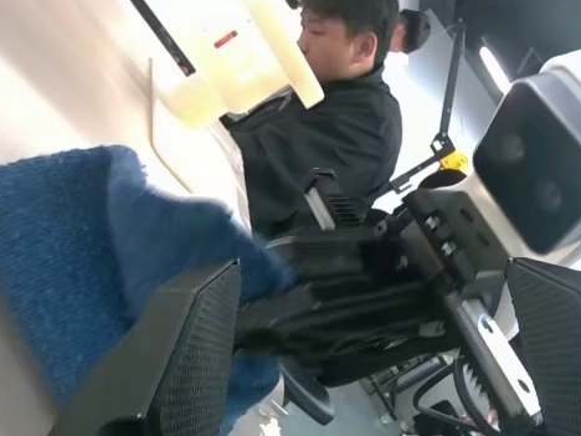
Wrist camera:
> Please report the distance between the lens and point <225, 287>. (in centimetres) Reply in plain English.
That's 9.5 cm.
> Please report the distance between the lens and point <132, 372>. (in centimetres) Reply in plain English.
That's 6.4 cm.
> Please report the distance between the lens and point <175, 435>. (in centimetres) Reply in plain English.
That's 6.5 cm.
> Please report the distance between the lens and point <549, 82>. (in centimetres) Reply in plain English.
That's 12.7 cm.
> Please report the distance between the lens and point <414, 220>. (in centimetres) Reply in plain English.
That's 15.8 cm.
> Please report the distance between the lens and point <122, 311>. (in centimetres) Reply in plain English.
That's 13.3 cm.
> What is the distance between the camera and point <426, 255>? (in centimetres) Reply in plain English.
15.3 cm from the camera.
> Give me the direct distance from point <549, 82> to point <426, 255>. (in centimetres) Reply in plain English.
It comes to 6.1 cm.
